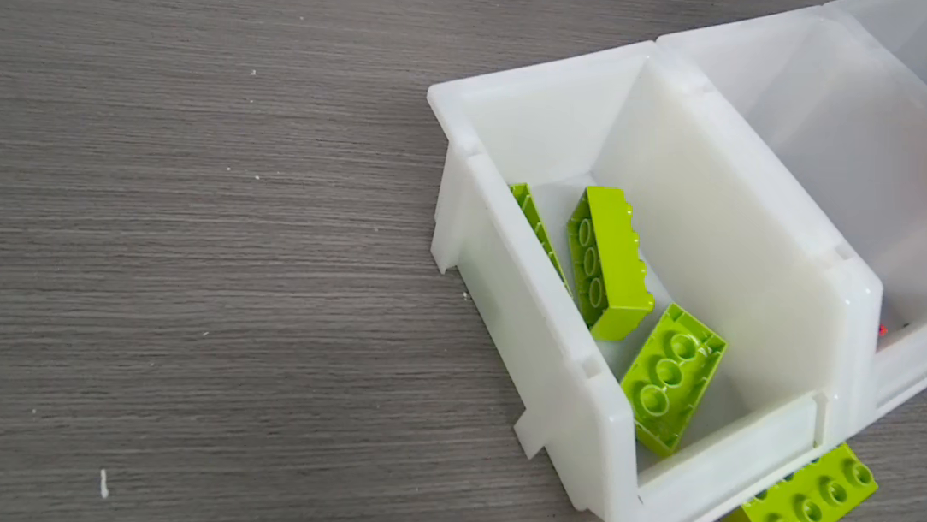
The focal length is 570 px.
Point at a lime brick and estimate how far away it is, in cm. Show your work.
Pixel: (667, 379)
Edges: (633, 363), (701, 396)
Apparent size = sqrt((701 - 633)**2 + (396 - 363)**2) = 76 px
True size ~ 3.3 cm
Distance from the camera = focal length * true size / apparent size = 570 * 3.3 / 76 = 24.8 cm
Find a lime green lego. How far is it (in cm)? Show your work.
Pixel: (610, 272)
Edges: (587, 188), (623, 337)
Apparent size = sqrt((623 - 587)**2 + (337 - 188)**2) = 153 px
True size ~ 6.9 cm
Distance from the camera = focal length * true size / apparent size = 570 * 6.9 / 153 = 25.7 cm
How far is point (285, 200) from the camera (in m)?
0.293
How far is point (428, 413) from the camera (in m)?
0.248
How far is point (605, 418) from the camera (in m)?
0.177
